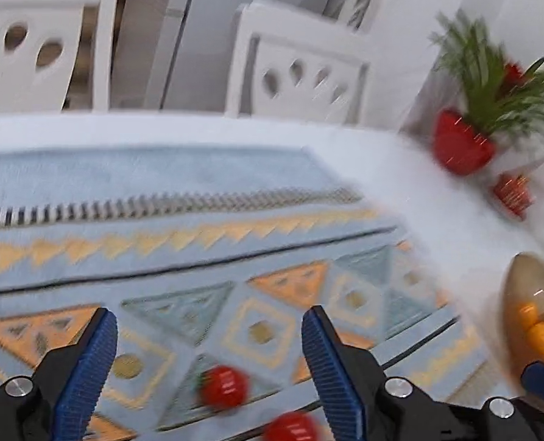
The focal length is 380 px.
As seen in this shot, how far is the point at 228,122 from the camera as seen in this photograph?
1.700 feet

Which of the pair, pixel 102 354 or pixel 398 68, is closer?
pixel 102 354

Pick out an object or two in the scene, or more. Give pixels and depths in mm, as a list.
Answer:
- patterned blue cloth (25, 221): 243 mm

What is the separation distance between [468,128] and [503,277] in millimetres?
327

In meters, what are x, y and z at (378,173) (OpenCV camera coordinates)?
(0.173, -0.075, 0.588)

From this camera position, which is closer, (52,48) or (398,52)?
(52,48)

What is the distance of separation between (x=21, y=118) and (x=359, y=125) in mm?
679

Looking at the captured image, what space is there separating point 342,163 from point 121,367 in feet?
1.451

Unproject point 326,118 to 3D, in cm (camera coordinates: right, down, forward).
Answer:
(11.8, -21.1, 76.8)

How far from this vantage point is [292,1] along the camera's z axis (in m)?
1.040

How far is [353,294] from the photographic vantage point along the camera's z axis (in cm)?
32.9

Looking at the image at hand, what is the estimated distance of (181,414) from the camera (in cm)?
19.7

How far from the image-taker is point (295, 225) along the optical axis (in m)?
0.364

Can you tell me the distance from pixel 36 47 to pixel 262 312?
1.607 ft

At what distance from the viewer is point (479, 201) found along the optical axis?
2.410ft

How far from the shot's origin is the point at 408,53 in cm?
76.5

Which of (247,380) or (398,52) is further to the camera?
(398,52)

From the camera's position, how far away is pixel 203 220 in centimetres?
31.9
